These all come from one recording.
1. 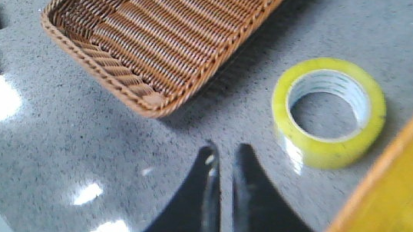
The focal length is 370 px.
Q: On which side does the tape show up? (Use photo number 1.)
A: Right
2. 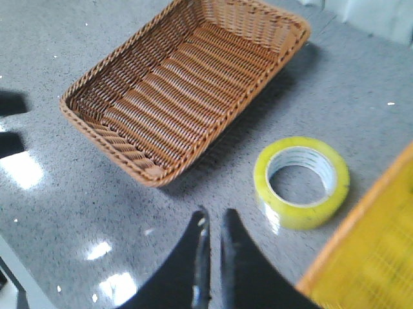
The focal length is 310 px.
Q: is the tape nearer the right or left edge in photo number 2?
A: Right
